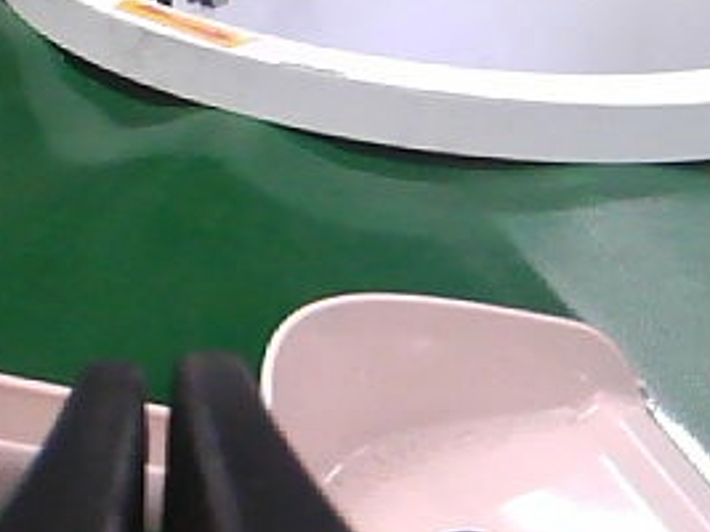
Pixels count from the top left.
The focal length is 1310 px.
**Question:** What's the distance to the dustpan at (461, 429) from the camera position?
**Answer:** 43.9 centimeters

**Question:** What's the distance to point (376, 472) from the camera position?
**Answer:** 41.2 centimeters

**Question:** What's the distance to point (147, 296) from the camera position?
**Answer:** 49.4 centimeters

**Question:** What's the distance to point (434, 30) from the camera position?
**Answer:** 120.3 centimeters

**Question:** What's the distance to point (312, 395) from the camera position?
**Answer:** 39.2 centimeters

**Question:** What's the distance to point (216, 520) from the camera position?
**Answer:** 9.4 centimeters

